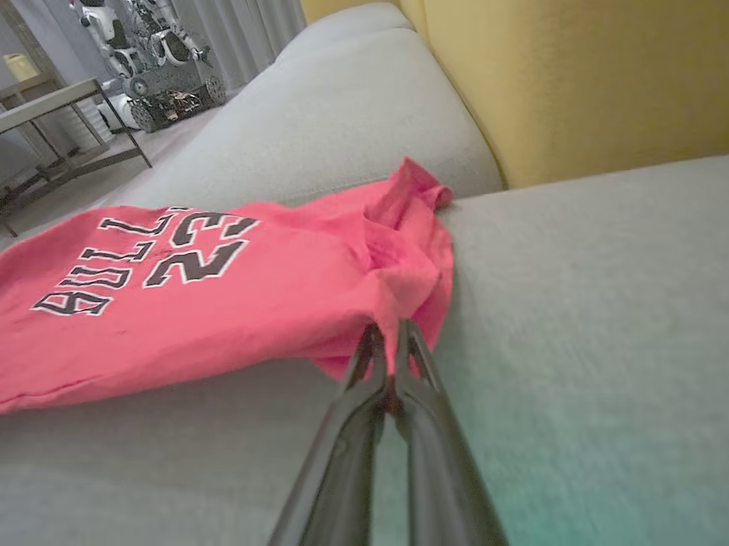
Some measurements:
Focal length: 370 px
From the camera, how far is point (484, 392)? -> 150 millimeters
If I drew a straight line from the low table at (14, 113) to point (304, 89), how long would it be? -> 1621 millimeters
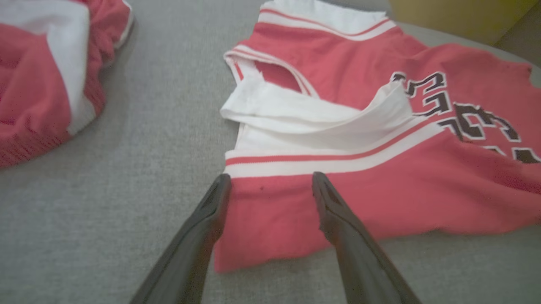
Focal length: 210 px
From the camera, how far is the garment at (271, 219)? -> 108 millimeters
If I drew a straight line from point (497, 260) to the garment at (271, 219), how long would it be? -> 169 millimeters
